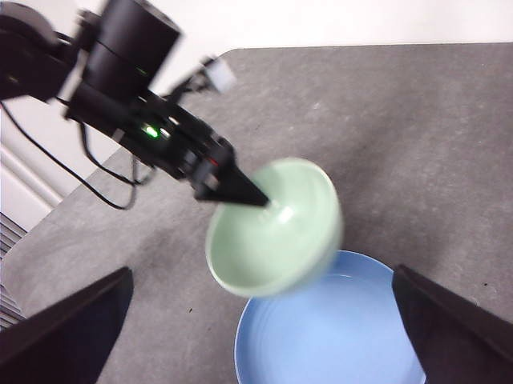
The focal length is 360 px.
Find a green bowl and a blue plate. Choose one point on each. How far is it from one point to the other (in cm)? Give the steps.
Green bowl: pixel (268, 250), depth ≈ 38.9 cm
Blue plate: pixel (333, 331), depth ≈ 38.6 cm
Difference in the image plane ≈ 11.1 cm
Depth difference = 38.9 - 38.6 = 0.3 cm
Total distance = sqrt(difference in the image plane^2 + depth difference^2) = sqrt(11.1^2 + 0.3^2) = 11.1 cm
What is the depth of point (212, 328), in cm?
44.6
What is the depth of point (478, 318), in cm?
8.5
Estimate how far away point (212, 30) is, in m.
1.001
